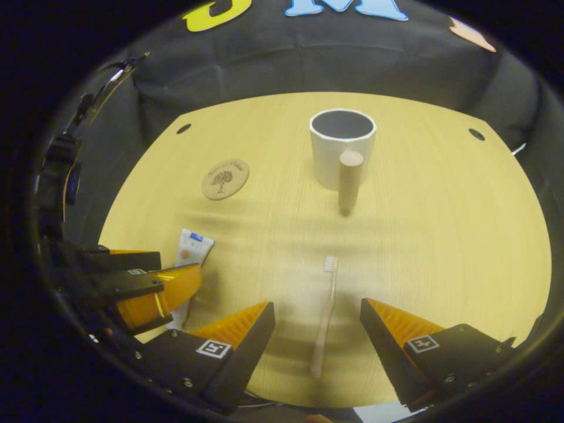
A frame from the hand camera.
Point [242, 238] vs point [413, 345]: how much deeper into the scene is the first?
approx. 19.7 cm
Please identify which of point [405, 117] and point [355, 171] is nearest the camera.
point [355, 171]
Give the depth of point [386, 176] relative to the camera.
approx. 24.6 cm
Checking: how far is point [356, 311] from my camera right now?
approx. 16.5 cm
